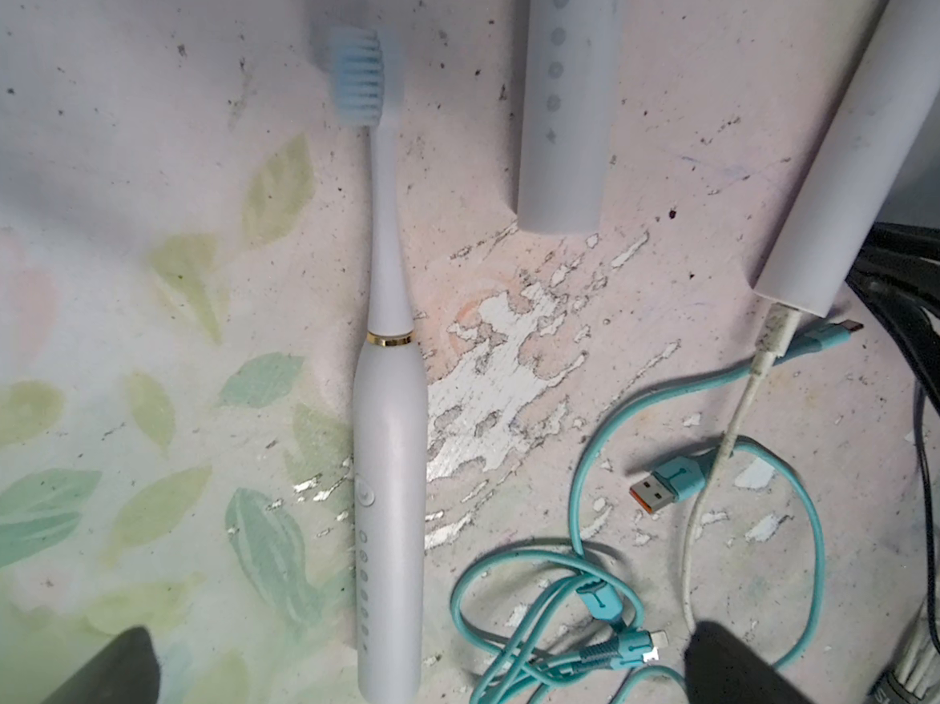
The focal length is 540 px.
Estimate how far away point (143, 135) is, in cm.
13.7
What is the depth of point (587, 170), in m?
0.150
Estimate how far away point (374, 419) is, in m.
0.161
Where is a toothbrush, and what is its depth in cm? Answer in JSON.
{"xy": [365, 54], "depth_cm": 12.9}
